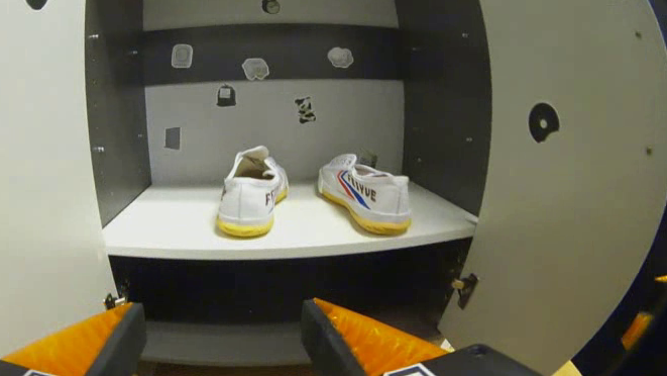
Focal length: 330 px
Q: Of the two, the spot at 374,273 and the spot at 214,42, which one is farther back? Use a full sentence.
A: From the camera's viewpoint, the farther of the spot at 374,273 and the spot at 214,42 is the spot at 374,273.
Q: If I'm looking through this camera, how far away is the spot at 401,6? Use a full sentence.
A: From the lens, the spot at 401,6 is about 51.2 centimetres away.
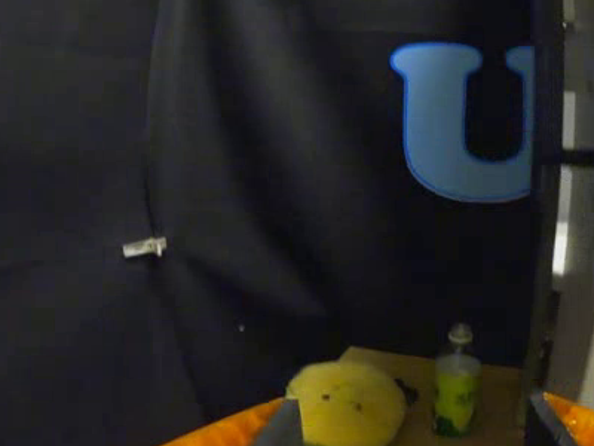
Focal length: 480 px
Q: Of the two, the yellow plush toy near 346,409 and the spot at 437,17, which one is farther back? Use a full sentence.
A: From the camera's viewpoint, the farther of the yellow plush toy near 346,409 and the spot at 437,17 is the spot at 437,17.
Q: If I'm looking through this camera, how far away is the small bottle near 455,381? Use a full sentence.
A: From the lens, the small bottle near 455,381 is about 59.7 centimetres away.
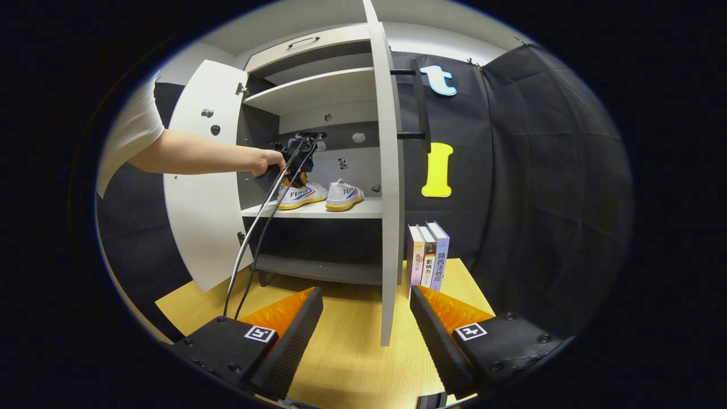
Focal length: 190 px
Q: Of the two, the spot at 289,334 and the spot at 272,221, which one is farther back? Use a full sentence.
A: From the camera's viewpoint, the farther of the spot at 289,334 and the spot at 272,221 is the spot at 272,221.
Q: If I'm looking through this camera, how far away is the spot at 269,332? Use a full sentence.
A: From the lens, the spot at 269,332 is about 6.2 centimetres away.
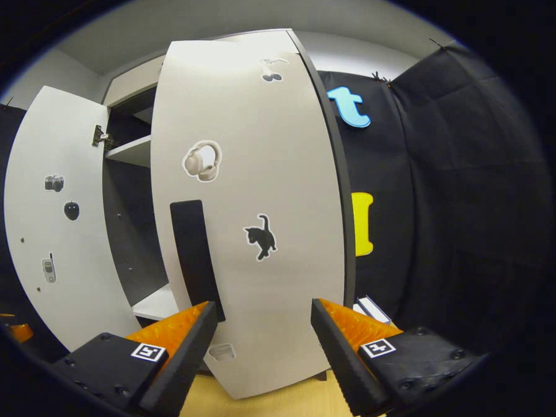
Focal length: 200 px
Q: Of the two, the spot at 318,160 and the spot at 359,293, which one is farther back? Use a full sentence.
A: From the camera's viewpoint, the farther of the spot at 318,160 and the spot at 359,293 is the spot at 359,293.
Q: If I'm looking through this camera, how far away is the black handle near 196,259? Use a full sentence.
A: From the lens, the black handle near 196,259 is about 22.7 centimetres away.
